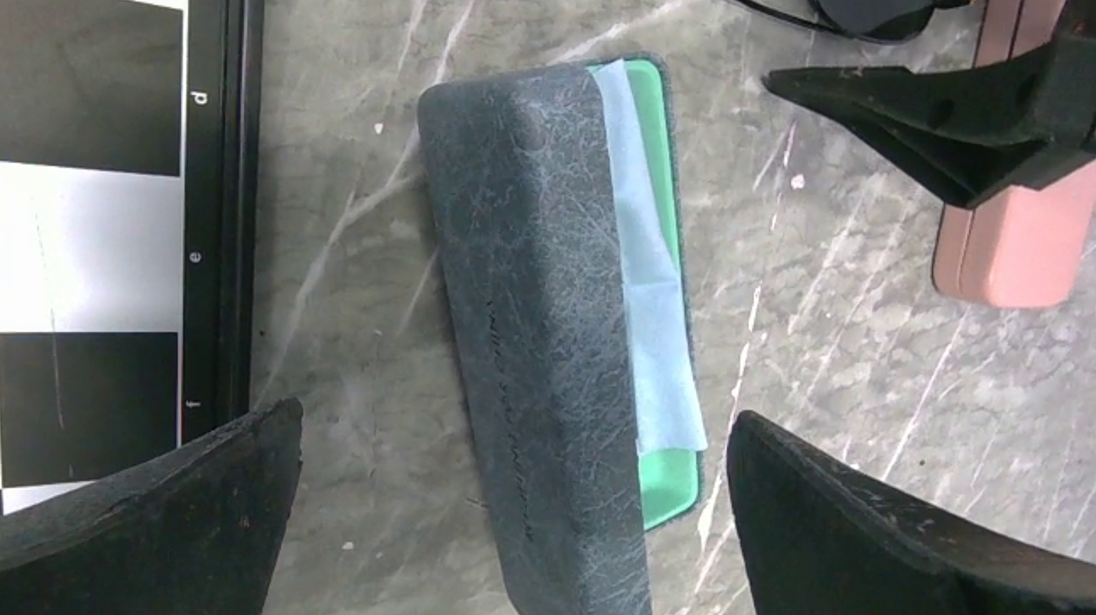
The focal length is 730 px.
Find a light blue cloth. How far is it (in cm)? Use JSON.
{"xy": [666, 392], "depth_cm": 25.2}
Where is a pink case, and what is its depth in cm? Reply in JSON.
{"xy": [1010, 243], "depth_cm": 30.7}
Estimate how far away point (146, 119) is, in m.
0.157
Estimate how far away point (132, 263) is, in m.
0.162
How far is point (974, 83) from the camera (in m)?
0.190
